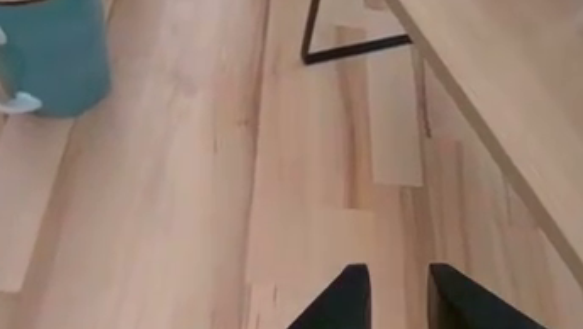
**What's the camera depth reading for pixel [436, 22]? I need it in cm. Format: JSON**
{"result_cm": 32.5}

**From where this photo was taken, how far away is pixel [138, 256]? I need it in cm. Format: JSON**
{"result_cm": 38.1}

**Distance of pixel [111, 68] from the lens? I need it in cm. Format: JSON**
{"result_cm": 47.2}

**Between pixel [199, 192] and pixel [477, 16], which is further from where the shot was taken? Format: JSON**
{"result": "pixel [199, 192]"}

